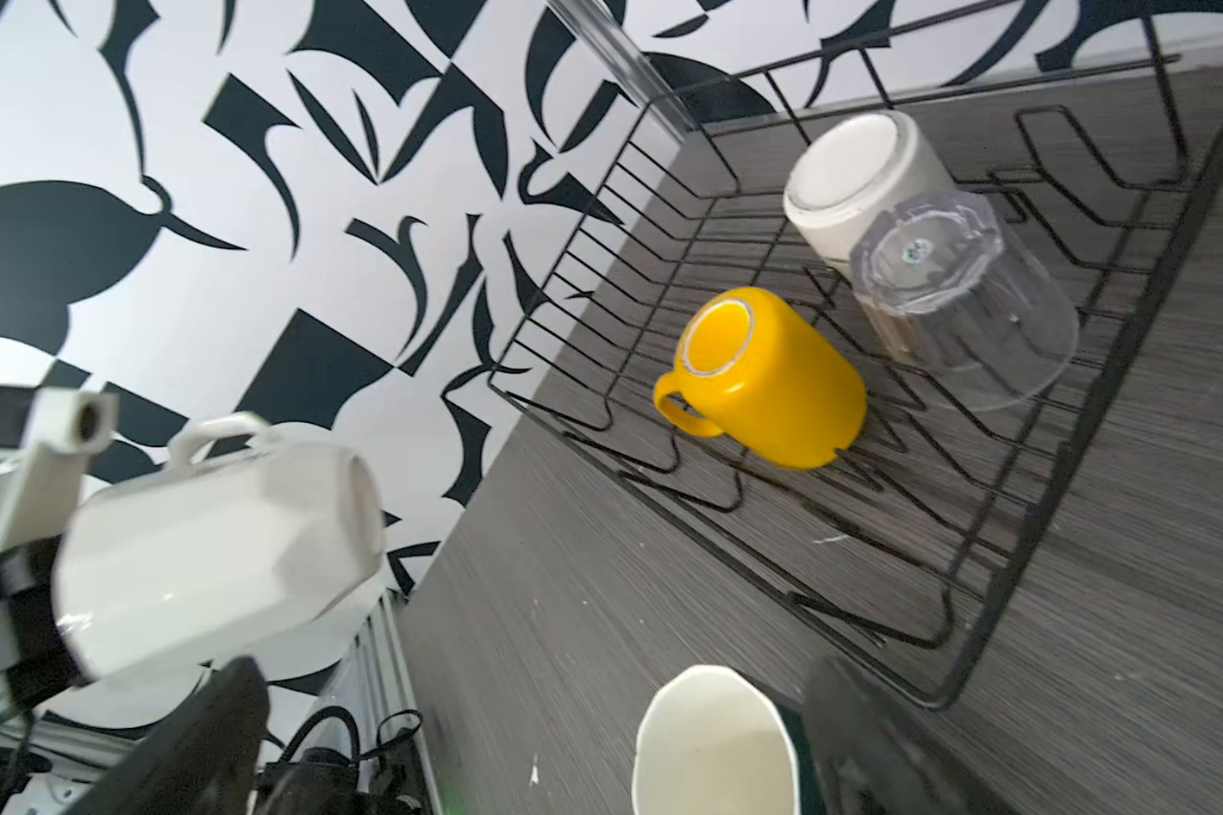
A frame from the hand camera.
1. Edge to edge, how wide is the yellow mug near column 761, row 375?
approx. 78 millimetres
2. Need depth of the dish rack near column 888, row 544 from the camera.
approx. 339 millimetres
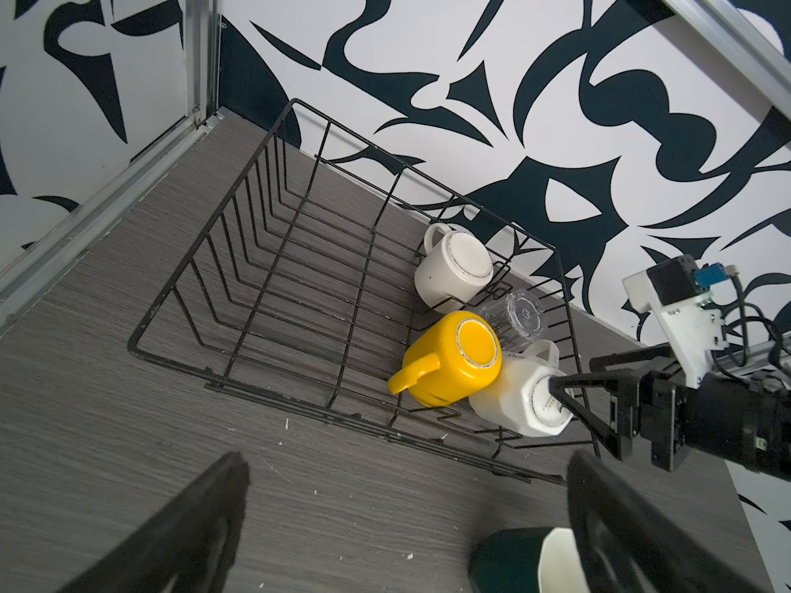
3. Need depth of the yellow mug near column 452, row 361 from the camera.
approx. 320 millimetres
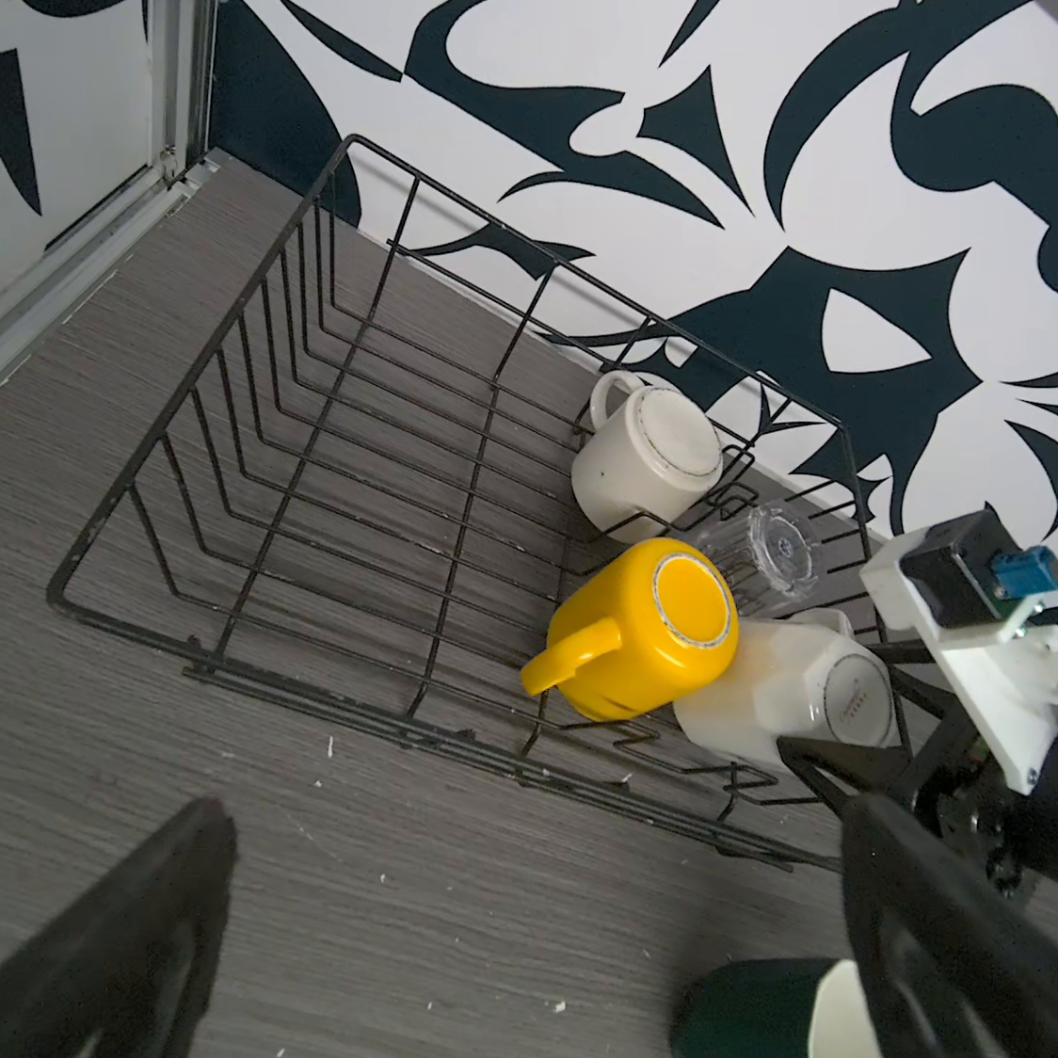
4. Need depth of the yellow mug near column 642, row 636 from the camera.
approx. 321 millimetres
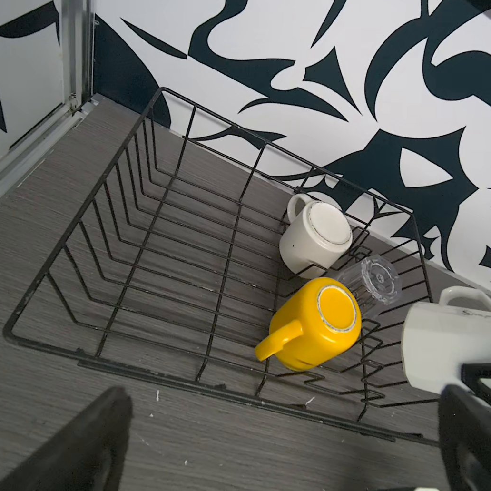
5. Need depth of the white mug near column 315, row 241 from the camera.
approx. 426 millimetres
